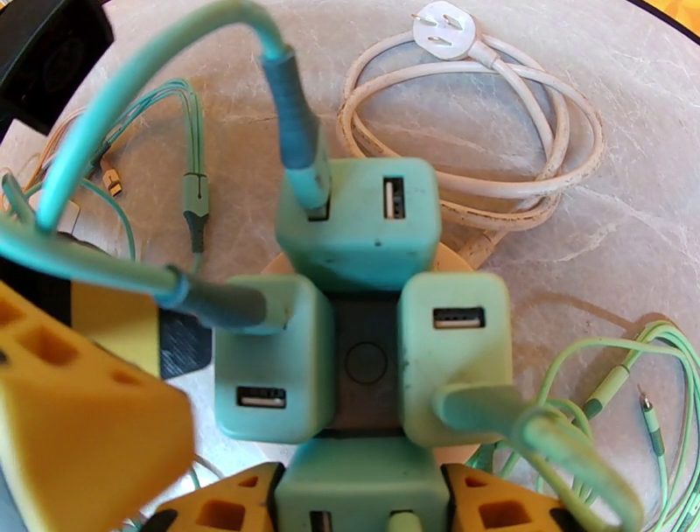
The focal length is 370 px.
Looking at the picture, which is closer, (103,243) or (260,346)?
(260,346)

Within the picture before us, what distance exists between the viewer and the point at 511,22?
0.579 ft

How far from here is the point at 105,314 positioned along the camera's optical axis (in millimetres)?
100

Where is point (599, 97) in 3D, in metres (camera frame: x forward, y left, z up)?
(0.160, -0.142, 0.112)

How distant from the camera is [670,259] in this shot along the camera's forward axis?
0.459ft

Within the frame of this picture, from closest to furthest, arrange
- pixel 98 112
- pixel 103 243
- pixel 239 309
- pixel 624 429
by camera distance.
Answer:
pixel 98 112 < pixel 239 309 < pixel 624 429 < pixel 103 243

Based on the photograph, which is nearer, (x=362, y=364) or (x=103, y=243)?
(x=362, y=364)

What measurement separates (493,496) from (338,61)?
21.7 cm

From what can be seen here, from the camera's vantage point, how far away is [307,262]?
9.1cm

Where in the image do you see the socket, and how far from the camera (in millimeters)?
(366, 360), 108 millimeters

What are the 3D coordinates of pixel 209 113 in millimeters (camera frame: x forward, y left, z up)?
(192, 93, 105)

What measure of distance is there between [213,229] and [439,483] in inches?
6.22

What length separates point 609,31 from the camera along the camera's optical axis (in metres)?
0.167

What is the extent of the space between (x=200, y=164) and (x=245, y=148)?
1.02 inches

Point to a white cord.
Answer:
(540, 119)

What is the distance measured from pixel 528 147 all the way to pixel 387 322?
0.398 ft

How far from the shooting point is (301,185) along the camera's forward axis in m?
0.076

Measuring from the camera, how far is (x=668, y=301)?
0.449ft

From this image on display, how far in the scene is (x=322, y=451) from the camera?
8.8cm
